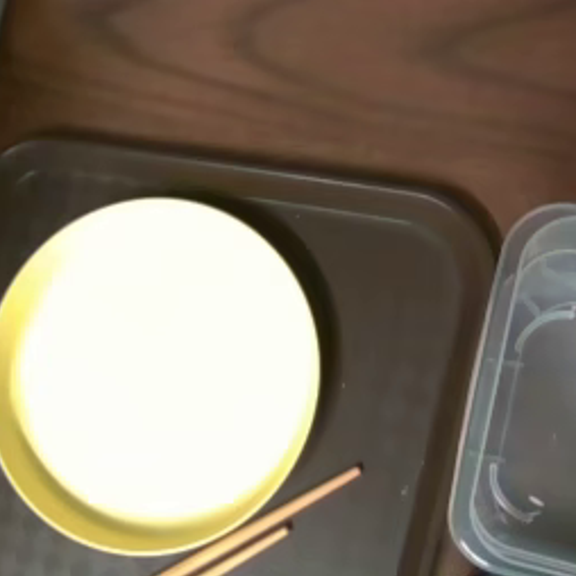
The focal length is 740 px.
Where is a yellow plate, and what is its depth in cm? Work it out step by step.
Position in the image: (150, 370)
Edge pixels: (150, 200), (150, 554)
Size in the image = 554 - 200 = 354 px
True size ≈ 18.6 cm
Distance = focal length × true size / size in the image = 740 × 18.6 / 354 = 38.9 cm
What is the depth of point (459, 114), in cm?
37.4
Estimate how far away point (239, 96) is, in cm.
40.7
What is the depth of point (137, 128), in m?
0.42
